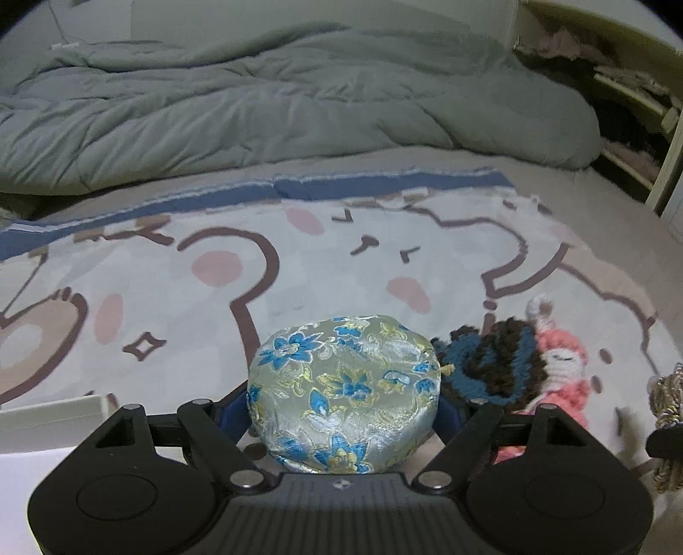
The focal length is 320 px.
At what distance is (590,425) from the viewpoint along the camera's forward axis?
19.0cm

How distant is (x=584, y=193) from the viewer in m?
0.574

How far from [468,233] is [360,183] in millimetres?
158

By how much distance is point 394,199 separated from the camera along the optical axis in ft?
1.203

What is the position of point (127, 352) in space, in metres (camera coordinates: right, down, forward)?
(-0.157, 0.030, 0.195)

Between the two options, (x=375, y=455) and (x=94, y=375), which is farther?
(x=94, y=375)

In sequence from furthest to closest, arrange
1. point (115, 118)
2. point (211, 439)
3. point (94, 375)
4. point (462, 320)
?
point (115, 118)
point (462, 320)
point (94, 375)
point (211, 439)

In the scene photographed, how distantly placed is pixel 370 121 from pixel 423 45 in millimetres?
463

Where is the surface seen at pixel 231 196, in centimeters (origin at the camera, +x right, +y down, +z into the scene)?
(-13.0, -13.7, 34.4)

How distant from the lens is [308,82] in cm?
48.5

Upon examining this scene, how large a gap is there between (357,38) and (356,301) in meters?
0.782

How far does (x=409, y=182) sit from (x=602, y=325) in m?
0.312

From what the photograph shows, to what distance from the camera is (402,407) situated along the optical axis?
0.106m

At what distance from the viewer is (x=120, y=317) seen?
0.695ft

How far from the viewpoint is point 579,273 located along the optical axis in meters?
0.309

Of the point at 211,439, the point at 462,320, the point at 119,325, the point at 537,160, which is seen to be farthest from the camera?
the point at 537,160

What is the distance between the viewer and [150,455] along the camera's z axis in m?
0.063

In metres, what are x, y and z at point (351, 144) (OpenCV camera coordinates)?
(0.016, -0.285, 0.489)

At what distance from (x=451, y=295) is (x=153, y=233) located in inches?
11.37

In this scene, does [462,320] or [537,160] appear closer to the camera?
[462,320]

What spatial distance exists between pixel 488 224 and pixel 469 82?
609 millimetres

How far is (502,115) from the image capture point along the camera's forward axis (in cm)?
58.2
